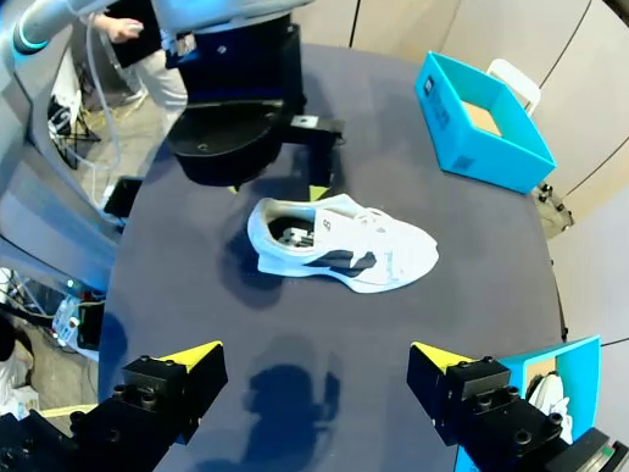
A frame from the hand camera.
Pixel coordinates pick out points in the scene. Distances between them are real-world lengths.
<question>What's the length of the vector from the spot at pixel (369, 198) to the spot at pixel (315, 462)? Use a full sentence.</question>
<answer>The 3D distance between the spot at pixel (369, 198) and the spot at pixel (315, 462) comes to 18.1 inches.</answer>
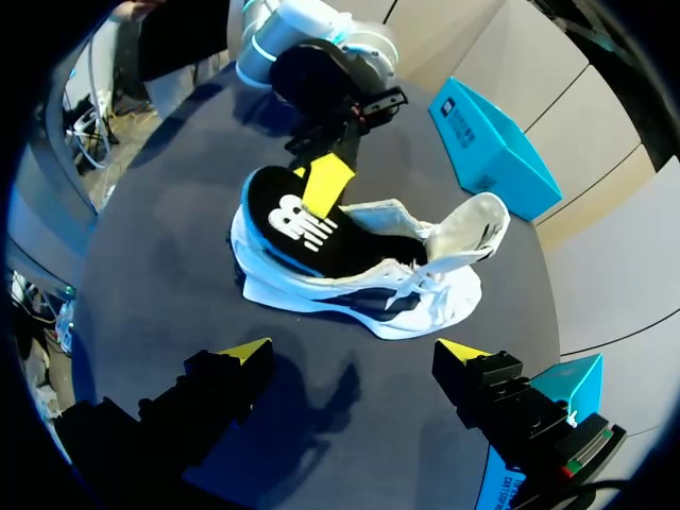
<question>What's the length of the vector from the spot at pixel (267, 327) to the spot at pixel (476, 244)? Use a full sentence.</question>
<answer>The 3D distance between the spot at pixel (267, 327) and the spot at pixel (476, 244) comes to 8.2 inches.</answer>
